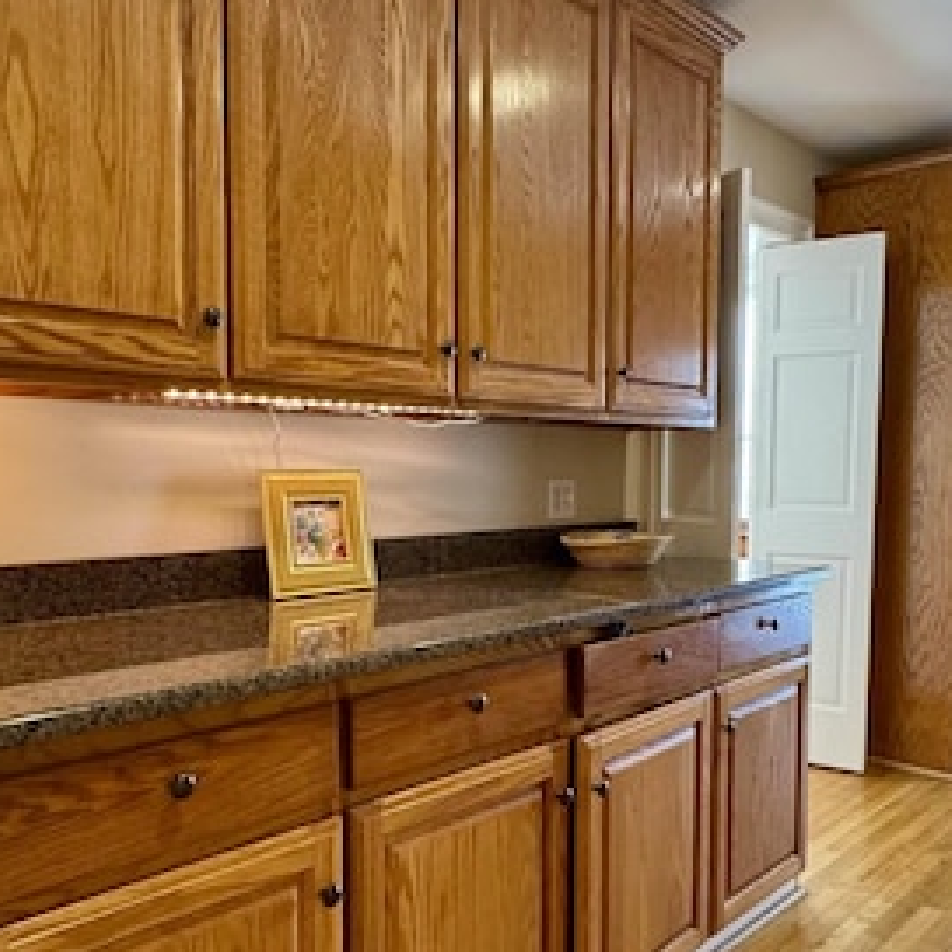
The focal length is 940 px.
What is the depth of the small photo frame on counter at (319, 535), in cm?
196.7
